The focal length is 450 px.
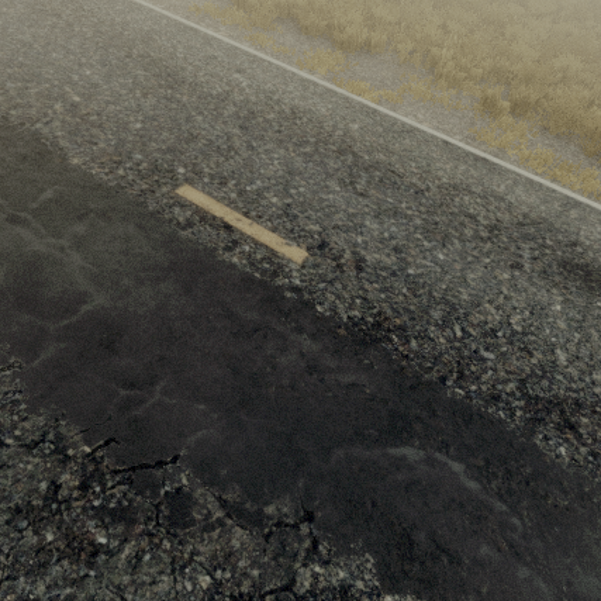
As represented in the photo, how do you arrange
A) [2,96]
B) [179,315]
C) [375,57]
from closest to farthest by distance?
[179,315] < [2,96] < [375,57]

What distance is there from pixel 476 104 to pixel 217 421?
22.9ft

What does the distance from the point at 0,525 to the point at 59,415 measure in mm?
643

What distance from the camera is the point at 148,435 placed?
3008mm

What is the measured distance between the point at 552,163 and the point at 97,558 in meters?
7.39

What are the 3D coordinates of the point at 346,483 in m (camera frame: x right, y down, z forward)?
(0.30, 1.17, 3.00)

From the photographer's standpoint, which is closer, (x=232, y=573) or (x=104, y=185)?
(x=232, y=573)

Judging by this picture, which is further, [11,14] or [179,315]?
[11,14]

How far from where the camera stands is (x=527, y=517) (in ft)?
10.0

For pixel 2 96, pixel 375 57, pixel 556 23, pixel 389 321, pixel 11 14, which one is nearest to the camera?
pixel 389 321

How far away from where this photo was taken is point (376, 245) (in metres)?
4.48

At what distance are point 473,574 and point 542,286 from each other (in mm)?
2848

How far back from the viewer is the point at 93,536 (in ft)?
8.67

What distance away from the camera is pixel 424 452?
321cm

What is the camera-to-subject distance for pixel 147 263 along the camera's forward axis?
12.7 feet

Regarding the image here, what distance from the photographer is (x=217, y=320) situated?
3615 millimetres

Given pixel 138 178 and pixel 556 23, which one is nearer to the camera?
pixel 138 178

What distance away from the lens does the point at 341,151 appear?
5535mm

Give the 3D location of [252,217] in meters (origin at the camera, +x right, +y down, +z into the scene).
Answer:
(-0.47, -0.84, 4.43)

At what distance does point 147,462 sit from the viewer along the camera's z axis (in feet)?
9.55

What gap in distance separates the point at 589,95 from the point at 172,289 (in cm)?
898

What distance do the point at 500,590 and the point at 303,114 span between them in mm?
5458

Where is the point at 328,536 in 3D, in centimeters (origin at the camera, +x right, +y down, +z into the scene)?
(17, 141, 281)
